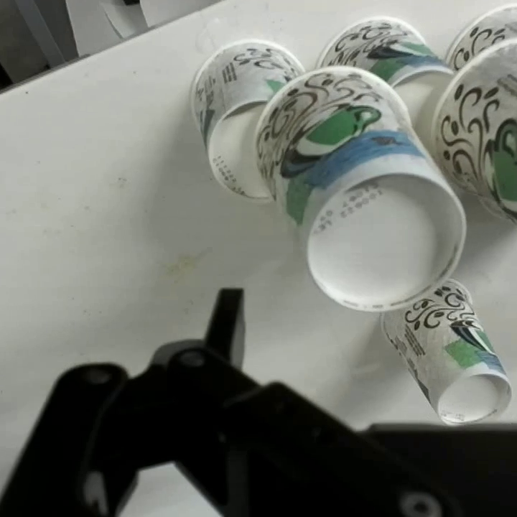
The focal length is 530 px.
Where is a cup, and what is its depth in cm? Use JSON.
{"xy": [365, 198], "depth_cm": 19.2}
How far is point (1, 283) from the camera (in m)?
0.432
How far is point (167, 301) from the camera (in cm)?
45.9
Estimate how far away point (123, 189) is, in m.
0.404
